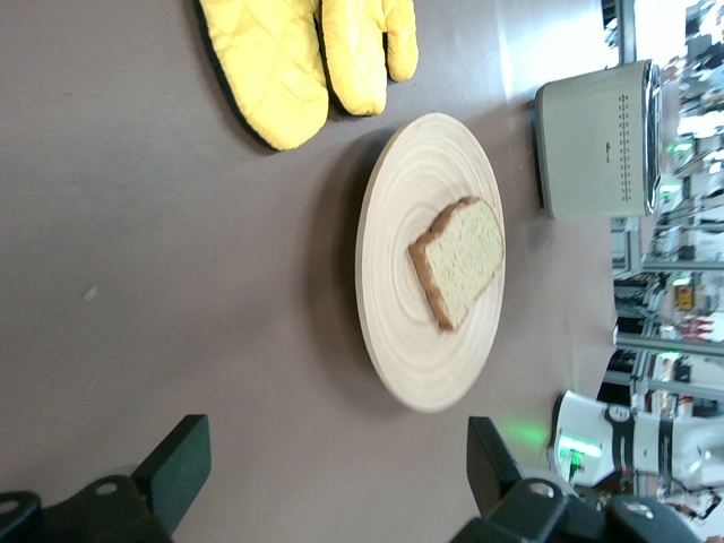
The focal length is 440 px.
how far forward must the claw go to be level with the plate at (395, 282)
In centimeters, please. 27.3 centimeters forward.
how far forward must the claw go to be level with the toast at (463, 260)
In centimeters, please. 33.9 centimeters forward.
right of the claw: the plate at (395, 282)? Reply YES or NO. YES
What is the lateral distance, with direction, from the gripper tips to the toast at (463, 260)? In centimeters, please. Close to 12.0 centimeters to the right.
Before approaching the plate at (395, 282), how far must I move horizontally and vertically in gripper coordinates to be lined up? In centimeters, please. It's 3.9 centimeters to the right and 3.3 centimeters up.
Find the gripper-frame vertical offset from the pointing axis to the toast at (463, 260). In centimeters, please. The TCP, moving up or down in the tool frame to center on the toast at (463, 260), needs to go 5.1 centimeters up.
